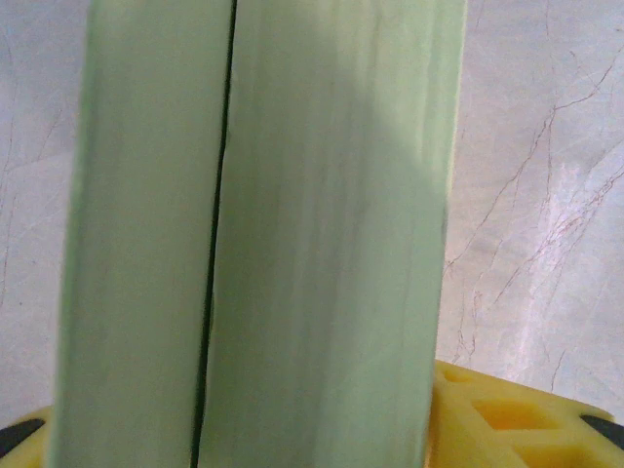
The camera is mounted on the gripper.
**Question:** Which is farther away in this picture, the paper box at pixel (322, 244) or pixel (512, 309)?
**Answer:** Pixel (512, 309).

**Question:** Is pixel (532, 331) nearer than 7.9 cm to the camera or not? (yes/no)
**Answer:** no

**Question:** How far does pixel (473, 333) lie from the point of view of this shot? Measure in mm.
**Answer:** Around 161 mm.

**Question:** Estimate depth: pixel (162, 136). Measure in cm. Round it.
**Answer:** 5 cm.

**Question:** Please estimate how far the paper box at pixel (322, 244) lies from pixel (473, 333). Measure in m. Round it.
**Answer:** Estimated: 0.13 m.

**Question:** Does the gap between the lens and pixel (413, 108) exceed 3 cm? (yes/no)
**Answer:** yes

